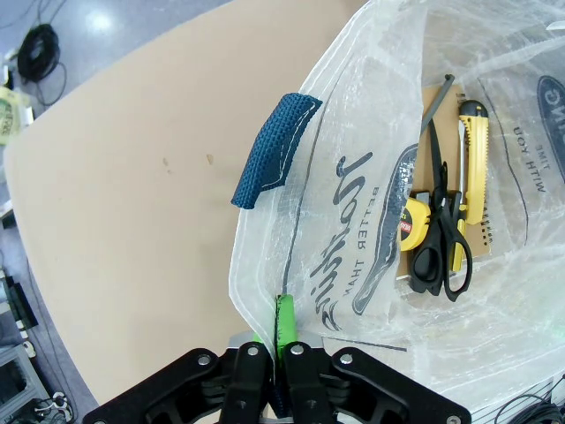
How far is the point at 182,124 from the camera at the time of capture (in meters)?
0.363

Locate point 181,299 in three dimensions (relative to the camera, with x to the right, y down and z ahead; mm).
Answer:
(-119, 101, 385)

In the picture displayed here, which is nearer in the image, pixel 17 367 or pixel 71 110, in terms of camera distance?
pixel 71 110

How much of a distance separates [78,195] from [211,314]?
0.241 m

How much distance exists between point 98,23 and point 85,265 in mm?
1407

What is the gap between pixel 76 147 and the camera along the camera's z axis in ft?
1.217

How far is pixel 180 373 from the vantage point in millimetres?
86

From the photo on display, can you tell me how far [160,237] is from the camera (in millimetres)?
378

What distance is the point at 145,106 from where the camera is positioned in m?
0.362

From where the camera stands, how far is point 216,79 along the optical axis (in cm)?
35.5

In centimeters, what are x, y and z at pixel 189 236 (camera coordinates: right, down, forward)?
(-10.4, 2.1, 37.7)

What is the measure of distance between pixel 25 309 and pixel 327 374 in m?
1.781

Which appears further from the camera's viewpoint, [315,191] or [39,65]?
[39,65]

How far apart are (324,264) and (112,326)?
1.230 feet

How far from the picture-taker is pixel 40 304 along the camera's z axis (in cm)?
125.6

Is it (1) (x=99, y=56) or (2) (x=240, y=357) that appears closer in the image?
(2) (x=240, y=357)

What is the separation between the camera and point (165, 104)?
361 millimetres

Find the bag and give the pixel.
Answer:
(371,106)
